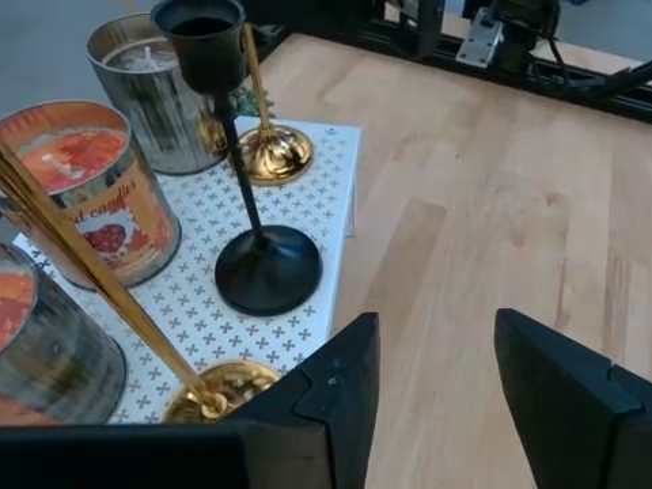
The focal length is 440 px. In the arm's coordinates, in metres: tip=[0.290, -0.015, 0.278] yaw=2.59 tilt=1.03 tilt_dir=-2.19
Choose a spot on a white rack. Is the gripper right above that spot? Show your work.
White rack: at (295, 204)
Spot straight below the gripper: below the picture
Error right in the picture ~ -0.068 m
Error up in the picture ~ 0.179 m
Picture right, in the arm's axes = (cos(yaw), sin(yaw)) = (cos(2.59), sin(2.59)) = (-0.852, 0.524)
Picture up, in the arm's axes = (-sin(yaw), cos(yaw)) = (-0.524, -0.852)
Move = error right * picture right + error up * picture up = -0.068 * (-0.852, 0.524) + 0.179 * (-0.524, -0.852) = (-0.036, -0.188) m
New position = tip + move = (0.290, -0.015) + (-0.036, -0.188) = (0.254, -0.203) m
Length of the move = sqrt((-0.036)**2 + (-0.188)**2) = 0.191 m
Lined up (within 0.02 m)? 0.191 >= 0.02, so no
